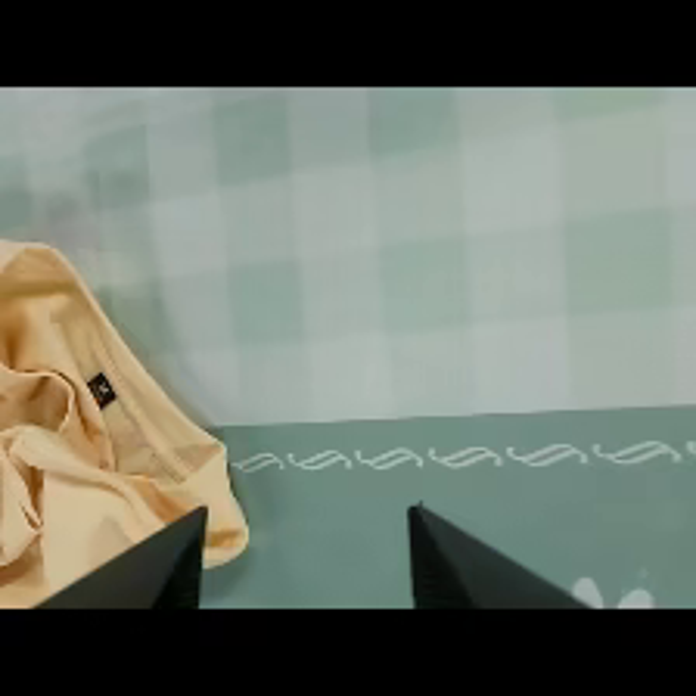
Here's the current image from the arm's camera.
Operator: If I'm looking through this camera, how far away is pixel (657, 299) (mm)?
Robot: Looks like 299 mm.
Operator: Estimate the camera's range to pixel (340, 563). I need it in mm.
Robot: That's 360 mm.
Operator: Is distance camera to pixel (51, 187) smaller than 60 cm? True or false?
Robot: true
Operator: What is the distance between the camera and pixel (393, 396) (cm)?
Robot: 34.3 cm from the camera.
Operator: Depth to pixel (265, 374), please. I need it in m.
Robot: Looks like 0.366 m.
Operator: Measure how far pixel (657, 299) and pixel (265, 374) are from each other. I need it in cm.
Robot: Looks like 18.3 cm.
